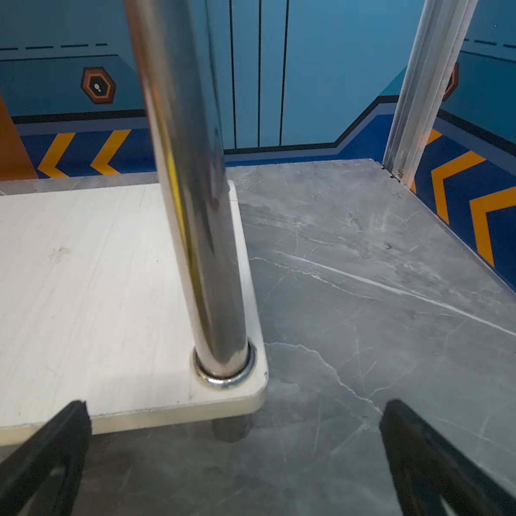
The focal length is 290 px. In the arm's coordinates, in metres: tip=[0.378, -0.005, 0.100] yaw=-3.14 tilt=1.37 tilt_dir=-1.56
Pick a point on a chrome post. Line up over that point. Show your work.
Chrome post: pixel (173, 67)
Going straight down, the gripper lands at: (241, 500)
Offset right in the picture ~ -0.010 m
Offset up in the picture ~ 0.027 m
Picture right, in the arm's axes = (cos(yaw), sin(yaw)) = (cos(-3.14), sin(-3.14)) = (-1.000, -0.002)
Picture up, in the arm's axes = (-sin(yaw), cos(yaw)) = (0.002, -1.000)
Move = offset right * picture right + offset up * picture up = -0.010 * (-1.000, -0.002) + 0.027 * (0.002, -1.000) = (0.010, -0.027) m
New position = tip + move = (0.378, -0.005) + (0.010, -0.027) = (0.388, -0.032) m
Length of the move = sqrt(0.010**2 + (-0.027)**2) = 0.029 m
Lined up before moving (within 0.02 m)? 0.029 >= 0.02, so no
